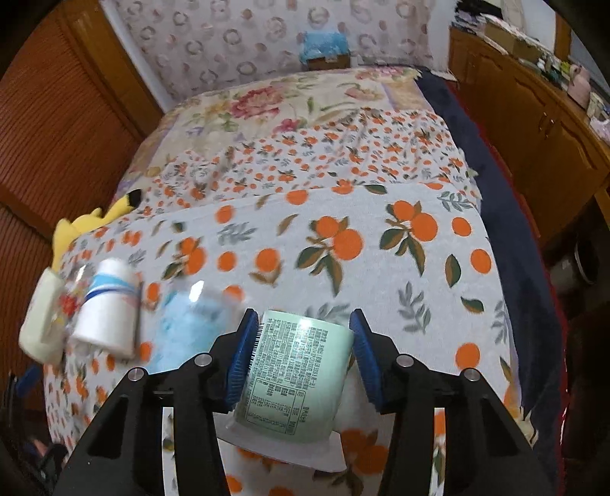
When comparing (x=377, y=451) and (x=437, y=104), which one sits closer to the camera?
(x=377, y=451)

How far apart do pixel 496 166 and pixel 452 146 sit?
0.156 metres

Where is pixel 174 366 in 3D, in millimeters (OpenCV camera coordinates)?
(-75, 63, 110)

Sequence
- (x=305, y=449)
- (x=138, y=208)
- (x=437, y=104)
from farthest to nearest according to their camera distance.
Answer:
(x=437, y=104) → (x=138, y=208) → (x=305, y=449)

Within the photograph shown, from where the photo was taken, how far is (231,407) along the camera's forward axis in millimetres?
63

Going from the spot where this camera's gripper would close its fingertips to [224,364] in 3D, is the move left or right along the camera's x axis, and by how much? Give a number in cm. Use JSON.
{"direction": "left", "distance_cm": 3.0}

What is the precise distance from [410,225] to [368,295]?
0.225ft

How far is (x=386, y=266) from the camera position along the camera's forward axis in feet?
0.551

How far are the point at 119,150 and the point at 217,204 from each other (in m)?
1.115

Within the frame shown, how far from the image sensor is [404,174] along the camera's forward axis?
1.600 feet

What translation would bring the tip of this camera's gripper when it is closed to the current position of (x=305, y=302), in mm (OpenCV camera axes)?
(0, -3, 40)

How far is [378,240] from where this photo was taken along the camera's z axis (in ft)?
0.583

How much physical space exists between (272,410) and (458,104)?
1.065 meters

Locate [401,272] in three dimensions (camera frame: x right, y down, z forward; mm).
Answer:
(72, 12, 164)

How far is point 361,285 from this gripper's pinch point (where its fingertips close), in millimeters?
57

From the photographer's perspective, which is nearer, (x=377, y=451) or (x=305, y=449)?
(x=305, y=449)

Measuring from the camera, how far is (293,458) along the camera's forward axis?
0.213 feet

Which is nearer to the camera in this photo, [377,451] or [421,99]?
[377,451]

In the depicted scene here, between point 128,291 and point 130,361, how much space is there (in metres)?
0.074

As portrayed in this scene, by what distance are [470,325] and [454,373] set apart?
3.7 cm

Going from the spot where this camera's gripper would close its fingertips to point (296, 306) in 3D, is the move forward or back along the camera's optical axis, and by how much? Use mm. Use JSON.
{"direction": "forward", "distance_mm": 40}

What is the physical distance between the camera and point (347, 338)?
0.324 feet

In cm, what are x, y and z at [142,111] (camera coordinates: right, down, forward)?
(-132.6, -119.0, 131.3)

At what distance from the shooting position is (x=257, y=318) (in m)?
0.112

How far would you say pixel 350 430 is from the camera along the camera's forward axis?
0.408ft

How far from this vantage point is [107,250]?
253 mm

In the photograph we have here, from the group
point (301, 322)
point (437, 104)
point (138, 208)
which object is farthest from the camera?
point (437, 104)
